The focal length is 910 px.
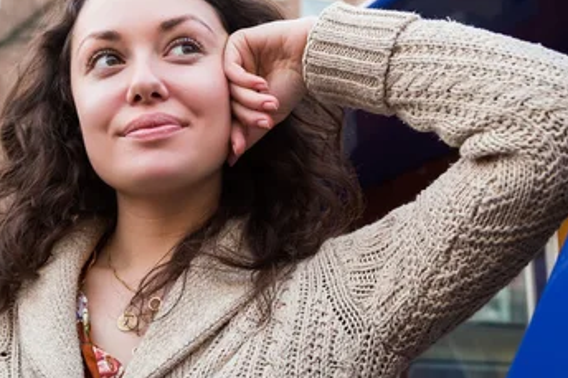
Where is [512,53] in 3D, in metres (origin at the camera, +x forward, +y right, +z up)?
(1.48, 0.37, 0.22)

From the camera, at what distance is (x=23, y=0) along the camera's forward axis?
18.9 metres

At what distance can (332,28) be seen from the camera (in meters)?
1.63

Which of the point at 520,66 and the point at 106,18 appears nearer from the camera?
the point at 520,66

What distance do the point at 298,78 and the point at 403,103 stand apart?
0.31 metres

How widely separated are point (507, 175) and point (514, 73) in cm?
18

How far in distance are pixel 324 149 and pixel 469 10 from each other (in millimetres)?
463

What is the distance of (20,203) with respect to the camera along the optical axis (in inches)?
80.6

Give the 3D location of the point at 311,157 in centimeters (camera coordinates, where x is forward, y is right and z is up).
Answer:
(208, 6, 7)

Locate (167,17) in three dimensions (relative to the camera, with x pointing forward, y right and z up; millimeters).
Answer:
(1775, -230, 340)

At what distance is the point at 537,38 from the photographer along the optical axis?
7.15 ft

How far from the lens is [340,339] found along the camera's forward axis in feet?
4.86

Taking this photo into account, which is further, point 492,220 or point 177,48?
point 177,48

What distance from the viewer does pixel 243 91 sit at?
171 cm

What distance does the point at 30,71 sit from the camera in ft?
7.36

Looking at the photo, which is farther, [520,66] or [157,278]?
[157,278]

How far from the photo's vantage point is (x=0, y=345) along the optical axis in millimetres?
1662

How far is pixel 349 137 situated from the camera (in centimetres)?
252

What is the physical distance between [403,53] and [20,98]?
1.11m

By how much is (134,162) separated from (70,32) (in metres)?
0.57

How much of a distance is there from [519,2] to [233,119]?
72 cm
